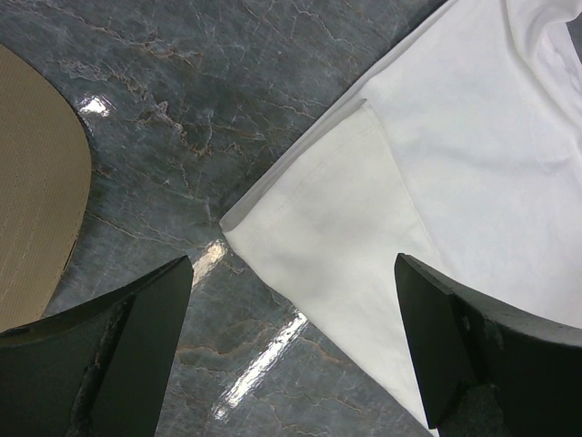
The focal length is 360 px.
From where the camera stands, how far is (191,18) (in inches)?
7.49

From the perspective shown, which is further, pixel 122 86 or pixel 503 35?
pixel 503 35

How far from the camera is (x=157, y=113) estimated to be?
0.636 ft

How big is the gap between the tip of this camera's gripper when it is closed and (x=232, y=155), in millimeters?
96

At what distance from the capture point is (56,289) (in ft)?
0.635

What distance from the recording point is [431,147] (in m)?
0.279

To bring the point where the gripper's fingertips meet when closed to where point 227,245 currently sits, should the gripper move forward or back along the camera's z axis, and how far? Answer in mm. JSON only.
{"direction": "forward", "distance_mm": 79}

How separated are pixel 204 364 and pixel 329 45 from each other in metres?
0.226

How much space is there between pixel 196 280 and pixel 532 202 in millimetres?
327

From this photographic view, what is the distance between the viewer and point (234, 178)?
22.0cm

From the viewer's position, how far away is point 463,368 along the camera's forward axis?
88 mm

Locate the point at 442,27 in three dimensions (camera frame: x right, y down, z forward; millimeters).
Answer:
(107, -140, 257)

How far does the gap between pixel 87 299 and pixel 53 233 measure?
0.054 meters

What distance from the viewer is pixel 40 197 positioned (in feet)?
0.533

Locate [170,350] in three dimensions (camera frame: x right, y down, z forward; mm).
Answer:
(-44, 46, 124)

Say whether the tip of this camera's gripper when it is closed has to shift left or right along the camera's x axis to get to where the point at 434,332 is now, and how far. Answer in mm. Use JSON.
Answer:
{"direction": "right", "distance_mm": 43}

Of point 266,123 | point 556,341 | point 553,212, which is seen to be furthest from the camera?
point 553,212

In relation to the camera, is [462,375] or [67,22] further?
[67,22]

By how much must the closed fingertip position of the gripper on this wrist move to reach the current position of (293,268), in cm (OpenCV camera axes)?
(0.0, 1.4, 9.0)

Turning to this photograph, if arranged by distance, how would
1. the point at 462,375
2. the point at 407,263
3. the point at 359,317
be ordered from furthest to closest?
the point at 359,317 → the point at 407,263 → the point at 462,375

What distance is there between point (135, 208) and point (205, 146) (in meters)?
0.053

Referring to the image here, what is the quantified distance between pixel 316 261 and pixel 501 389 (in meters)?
0.180

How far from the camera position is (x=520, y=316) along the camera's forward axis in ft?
0.272

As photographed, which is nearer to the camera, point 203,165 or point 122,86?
point 122,86

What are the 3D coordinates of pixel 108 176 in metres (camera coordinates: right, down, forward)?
(-0.101, -0.024, 0.191)

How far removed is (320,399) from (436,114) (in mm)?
247

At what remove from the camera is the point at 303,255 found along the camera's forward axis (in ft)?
0.795
